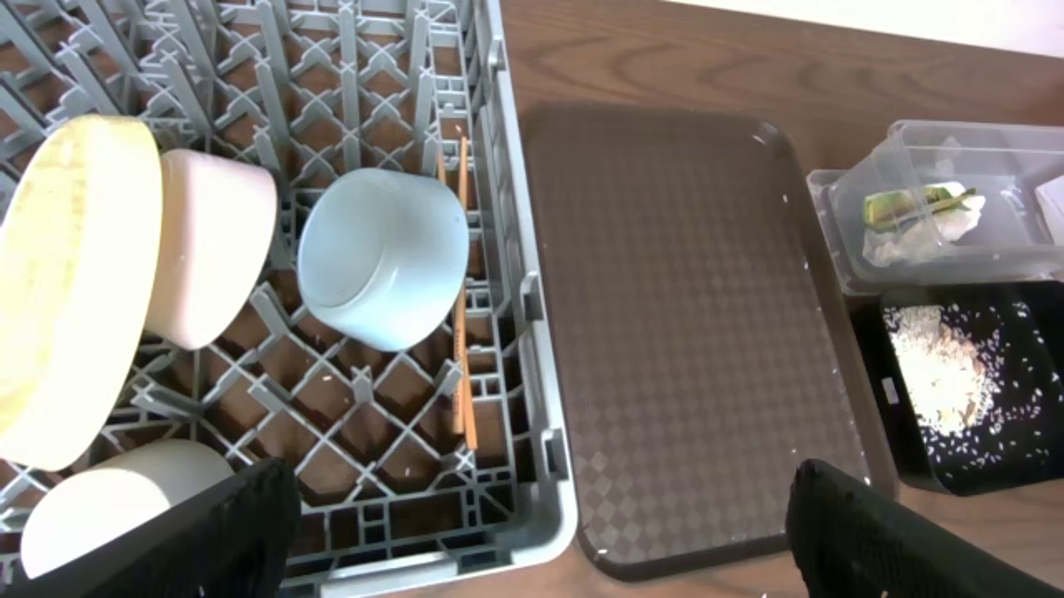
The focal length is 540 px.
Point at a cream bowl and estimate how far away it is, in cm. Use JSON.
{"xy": [210, 249], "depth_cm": 28.0}
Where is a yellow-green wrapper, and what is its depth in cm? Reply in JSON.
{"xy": [906, 203], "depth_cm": 48.1}
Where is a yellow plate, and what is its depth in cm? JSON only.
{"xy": [68, 284], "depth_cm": 22.2}
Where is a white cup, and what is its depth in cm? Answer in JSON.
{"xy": [100, 509], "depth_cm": 24.1}
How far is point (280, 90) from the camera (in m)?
0.434
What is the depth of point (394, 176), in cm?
32.7
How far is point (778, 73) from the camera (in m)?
0.609
